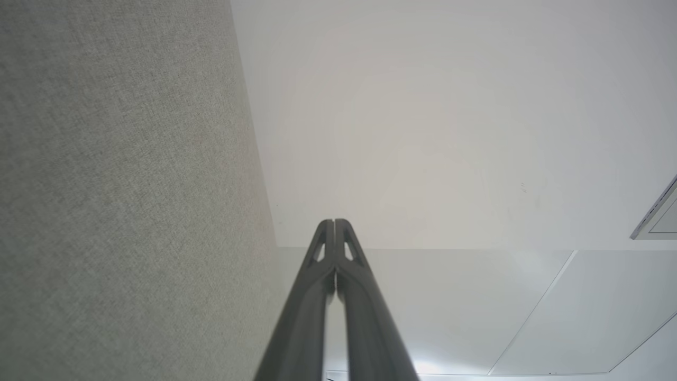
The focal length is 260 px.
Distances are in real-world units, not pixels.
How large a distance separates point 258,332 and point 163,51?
0.39 meters

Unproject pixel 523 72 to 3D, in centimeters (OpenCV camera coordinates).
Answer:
(30.9, -18.4, 42.0)

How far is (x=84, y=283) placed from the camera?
12.9cm

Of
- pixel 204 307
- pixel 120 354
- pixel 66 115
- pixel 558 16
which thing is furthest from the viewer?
pixel 558 16

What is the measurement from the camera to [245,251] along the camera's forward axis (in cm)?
33.2

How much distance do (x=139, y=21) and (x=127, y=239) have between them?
0.462 ft

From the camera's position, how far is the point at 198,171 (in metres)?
0.23

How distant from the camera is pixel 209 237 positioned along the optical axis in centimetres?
24.5

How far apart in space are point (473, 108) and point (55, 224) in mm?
551

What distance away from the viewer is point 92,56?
132mm

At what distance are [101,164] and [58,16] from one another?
0.07m

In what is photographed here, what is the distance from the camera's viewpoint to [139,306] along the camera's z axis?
16.5 cm

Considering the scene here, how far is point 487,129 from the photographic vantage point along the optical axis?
495 millimetres

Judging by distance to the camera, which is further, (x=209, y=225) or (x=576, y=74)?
(x=576, y=74)

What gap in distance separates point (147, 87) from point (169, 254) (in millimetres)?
120

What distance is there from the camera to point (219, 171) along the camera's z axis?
0.873 feet

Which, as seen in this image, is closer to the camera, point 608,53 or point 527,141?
point 608,53

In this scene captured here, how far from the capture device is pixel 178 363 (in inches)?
8.03

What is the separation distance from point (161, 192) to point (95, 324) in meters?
0.09

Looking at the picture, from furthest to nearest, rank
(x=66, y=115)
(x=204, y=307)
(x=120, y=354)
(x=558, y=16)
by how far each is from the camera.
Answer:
(x=558, y=16) > (x=204, y=307) > (x=120, y=354) > (x=66, y=115)

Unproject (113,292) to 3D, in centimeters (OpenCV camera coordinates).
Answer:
(-13.1, 6.4, 14.6)

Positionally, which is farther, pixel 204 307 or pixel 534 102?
pixel 534 102

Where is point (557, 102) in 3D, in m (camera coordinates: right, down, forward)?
(0.386, -0.140, 0.441)
